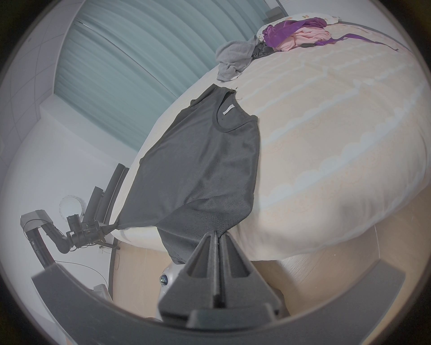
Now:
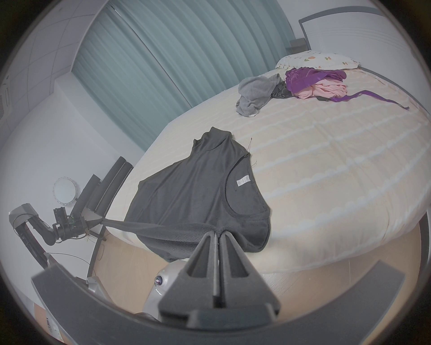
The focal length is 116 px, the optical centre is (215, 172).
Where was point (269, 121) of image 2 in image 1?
[253, 76]
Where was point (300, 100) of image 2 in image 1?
[284, 52]
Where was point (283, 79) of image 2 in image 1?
[262, 39]
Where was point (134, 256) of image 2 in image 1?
[147, 258]
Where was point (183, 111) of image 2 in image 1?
[170, 103]
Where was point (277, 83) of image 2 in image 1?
[256, 44]
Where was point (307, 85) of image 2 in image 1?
[286, 35]
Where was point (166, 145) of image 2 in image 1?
[155, 136]
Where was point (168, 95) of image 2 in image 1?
[152, 91]
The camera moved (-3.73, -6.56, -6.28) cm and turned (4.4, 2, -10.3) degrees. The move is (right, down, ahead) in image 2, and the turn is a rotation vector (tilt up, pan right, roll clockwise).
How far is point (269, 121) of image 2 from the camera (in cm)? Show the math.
In image 1: (253, 76)
Lens distortion: too large to triangulate
Depth by eye ≈ 36.6 cm
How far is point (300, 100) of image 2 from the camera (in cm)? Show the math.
In image 1: (284, 52)
Lens distortion: too large to triangulate
Depth by eye ≈ 35.1 cm
